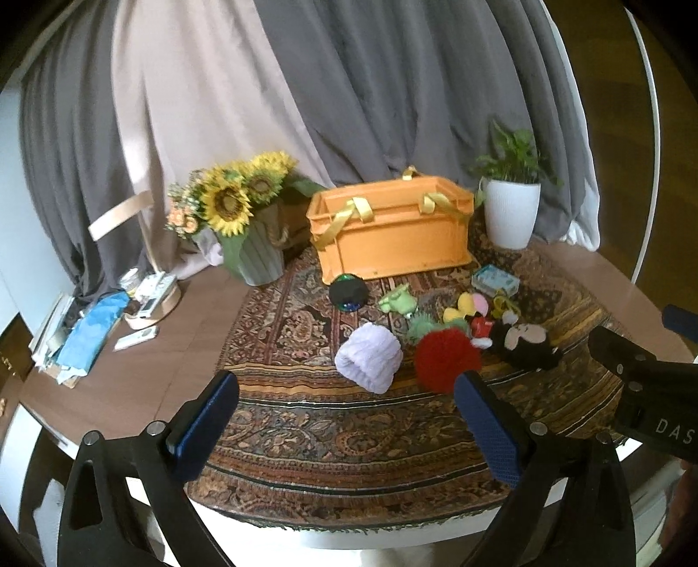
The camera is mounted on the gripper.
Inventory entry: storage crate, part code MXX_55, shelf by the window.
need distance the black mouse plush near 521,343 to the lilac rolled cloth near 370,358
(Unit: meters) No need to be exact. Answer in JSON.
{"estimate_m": 0.18}

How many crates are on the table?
There is one crate.

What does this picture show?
A robot's grippers reach over a table with a patterned rug, where soft toys lie in front of a crate, with flowers, a potted plant and curtains behind.

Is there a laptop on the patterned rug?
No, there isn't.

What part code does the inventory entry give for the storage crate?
MXX_55

